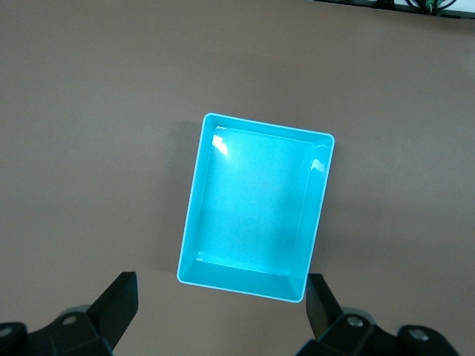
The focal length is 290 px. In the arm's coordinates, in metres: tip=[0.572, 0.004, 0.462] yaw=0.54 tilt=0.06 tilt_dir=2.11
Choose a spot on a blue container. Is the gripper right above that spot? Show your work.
Blue container: at (194, 192)
Spot straight below the gripper: (235, 204)
Gap right in the image ≈ -0.077 m
Gap up in the image ≈ 0.033 m
Image right, in the arm's axes = (cos(yaw), sin(yaw)) = (cos(0.54), sin(0.54)) = (0.858, 0.514)
Image up, in the arm's axes = (-sin(yaw), cos(yaw)) = (-0.514, 0.858)
Move = gap right · image right + gap up · image up = -0.077 · (0.858, 0.514) + 0.033 · (-0.514, 0.858) = (-0.083, -0.011) m
New position = tip + move = (0.572, 0.004) + (-0.083, -0.011) = (0.489, -0.007) m
Length of the move = √((-0.083)² + (-0.011)²) = 0.084 m
Lined up (within 0.02 m)? 0.084 ≥ 0.02, so no
